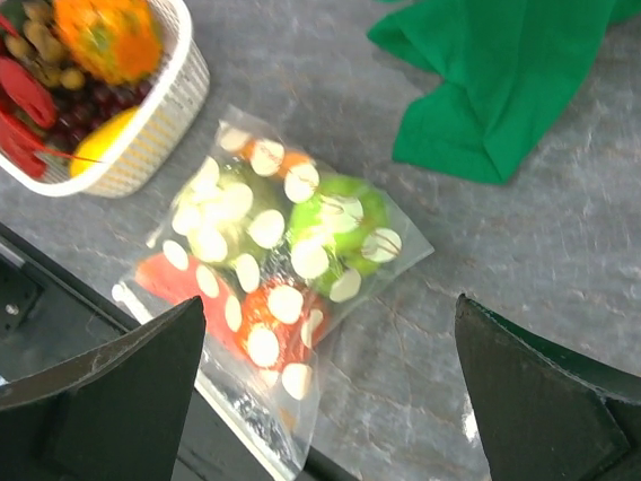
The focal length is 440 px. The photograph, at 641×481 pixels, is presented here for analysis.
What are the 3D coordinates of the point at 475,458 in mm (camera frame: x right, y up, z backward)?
(126, -177, -349)

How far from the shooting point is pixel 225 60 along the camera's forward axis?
0.51 meters

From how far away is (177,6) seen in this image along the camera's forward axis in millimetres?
435

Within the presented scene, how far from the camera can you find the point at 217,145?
369mm

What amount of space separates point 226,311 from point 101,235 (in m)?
0.23

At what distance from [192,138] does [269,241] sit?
23.7 cm

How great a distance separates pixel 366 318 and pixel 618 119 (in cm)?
28.4

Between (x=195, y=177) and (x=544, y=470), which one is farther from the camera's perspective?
(x=195, y=177)

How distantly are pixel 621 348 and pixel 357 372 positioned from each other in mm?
215

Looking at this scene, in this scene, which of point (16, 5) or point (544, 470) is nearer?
point (544, 470)

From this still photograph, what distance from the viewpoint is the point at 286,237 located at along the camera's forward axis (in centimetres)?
31.6

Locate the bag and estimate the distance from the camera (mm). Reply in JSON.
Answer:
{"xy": [274, 280], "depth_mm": 325}

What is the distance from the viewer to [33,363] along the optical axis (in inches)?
19.22

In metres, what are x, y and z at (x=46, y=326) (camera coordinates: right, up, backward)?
(-0.305, -0.096, -0.495)

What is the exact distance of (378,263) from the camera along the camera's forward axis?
321mm

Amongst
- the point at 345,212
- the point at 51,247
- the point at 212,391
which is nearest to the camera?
the point at 345,212

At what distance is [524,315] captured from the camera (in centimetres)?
36.3

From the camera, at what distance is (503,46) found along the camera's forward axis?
314 mm
